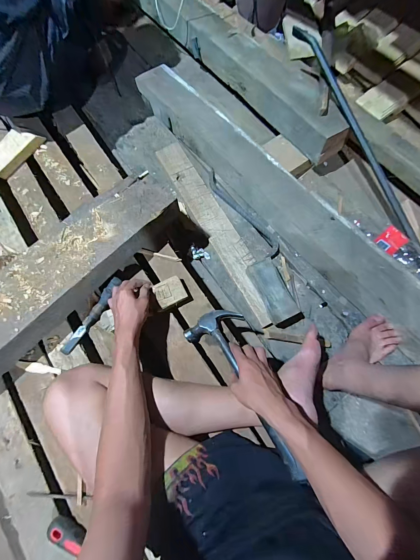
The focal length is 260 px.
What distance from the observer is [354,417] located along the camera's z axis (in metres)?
0.60

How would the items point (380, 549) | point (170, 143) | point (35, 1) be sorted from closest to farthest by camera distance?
point (380, 549)
point (35, 1)
point (170, 143)

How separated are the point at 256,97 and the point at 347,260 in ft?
1.93

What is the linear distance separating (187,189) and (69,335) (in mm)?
514

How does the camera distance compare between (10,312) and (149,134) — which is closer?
(10,312)

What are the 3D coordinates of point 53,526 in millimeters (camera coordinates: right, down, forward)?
(-264, 417, 437)

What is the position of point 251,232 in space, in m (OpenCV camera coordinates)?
(0.123, -0.142, 0.771)

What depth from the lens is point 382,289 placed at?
58.9 centimetres

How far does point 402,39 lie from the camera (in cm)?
81.1

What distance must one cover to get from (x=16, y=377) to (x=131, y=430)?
0.33 m

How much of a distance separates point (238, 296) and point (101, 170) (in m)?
0.52

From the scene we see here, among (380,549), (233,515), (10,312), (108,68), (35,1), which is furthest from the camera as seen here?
(108,68)

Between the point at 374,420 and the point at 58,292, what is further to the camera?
the point at 374,420

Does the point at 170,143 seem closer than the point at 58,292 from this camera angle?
No

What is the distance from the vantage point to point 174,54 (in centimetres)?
101.7

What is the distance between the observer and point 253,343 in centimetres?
66.2

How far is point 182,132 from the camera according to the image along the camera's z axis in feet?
2.75

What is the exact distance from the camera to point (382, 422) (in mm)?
591

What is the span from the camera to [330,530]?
1.057ft

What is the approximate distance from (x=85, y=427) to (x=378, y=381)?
51.9 cm

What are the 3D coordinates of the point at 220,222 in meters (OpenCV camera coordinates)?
(0.032, -0.168, 0.762)

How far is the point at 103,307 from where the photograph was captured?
56.9cm

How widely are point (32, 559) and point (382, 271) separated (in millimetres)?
883
